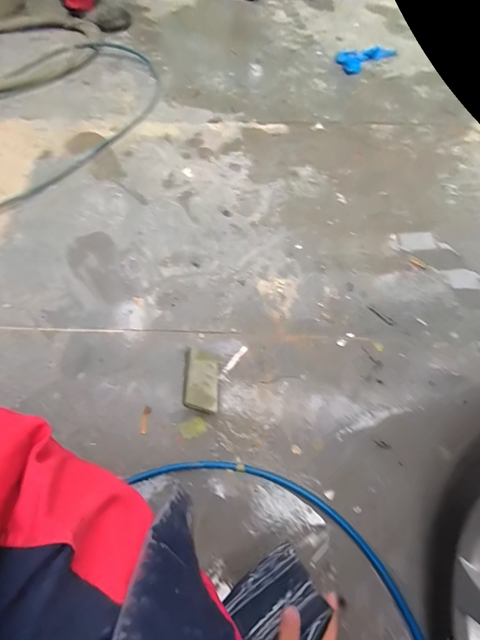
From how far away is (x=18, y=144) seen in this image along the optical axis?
3.733 feet

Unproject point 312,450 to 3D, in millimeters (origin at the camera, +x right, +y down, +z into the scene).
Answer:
(139, 250, 652)

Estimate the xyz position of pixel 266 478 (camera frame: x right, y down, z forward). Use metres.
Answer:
(0.050, 0.295, 0.633)

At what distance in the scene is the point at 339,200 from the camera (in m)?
0.95

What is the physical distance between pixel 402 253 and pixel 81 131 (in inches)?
41.27

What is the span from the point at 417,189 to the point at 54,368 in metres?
1.06

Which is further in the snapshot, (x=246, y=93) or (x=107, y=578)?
(x=246, y=93)

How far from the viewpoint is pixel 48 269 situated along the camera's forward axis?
859 millimetres

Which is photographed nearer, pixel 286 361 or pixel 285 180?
pixel 286 361

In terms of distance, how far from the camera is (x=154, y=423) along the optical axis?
27.09 inches

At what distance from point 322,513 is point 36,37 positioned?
1978mm

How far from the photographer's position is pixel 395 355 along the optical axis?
2.403 ft

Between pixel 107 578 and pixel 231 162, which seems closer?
pixel 107 578

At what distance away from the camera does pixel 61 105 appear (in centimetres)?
116.6

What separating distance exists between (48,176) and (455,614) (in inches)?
53.13

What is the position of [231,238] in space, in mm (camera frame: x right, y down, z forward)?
(-24, -220, 919)

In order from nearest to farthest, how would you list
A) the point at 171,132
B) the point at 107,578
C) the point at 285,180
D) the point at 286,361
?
1. the point at 107,578
2. the point at 286,361
3. the point at 285,180
4. the point at 171,132

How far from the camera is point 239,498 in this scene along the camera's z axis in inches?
24.61

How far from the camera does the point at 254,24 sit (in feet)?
5.11

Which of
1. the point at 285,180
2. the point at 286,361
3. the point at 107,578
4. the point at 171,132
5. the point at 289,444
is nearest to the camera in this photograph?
the point at 107,578

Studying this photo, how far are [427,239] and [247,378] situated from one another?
60.8cm

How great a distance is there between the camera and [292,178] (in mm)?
1008

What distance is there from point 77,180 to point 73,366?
62.0 cm
